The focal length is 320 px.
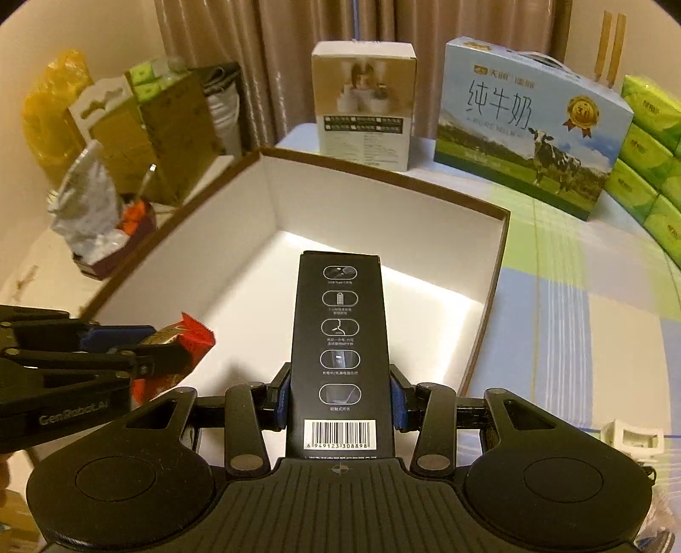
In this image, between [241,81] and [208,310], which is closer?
[208,310]

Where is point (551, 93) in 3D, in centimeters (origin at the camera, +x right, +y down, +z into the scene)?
(27.1, -25.7, 28.0)

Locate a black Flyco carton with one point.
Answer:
[337,340]

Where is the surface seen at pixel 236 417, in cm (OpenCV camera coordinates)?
(-2.7, 3.2, 7.5)

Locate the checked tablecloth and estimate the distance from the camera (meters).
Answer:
(596,306), 0.293 meters

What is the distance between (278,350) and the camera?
28.6 centimetres

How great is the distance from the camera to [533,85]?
0.288 metres

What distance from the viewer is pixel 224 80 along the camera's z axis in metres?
1.030

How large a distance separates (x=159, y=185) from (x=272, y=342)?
886 millimetres

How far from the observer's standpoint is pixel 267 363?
0.279 meters

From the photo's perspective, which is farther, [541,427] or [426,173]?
[426,173]

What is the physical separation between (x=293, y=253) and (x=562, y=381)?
32.0 centimetres

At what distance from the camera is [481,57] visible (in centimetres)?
29.9

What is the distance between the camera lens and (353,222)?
311mm

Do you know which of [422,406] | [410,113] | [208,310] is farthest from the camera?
[410,113]

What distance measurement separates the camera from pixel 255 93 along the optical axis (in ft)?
3.978

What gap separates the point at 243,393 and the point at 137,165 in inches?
41.36

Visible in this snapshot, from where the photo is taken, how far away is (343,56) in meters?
0.313

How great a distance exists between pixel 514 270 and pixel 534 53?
32.8 cm
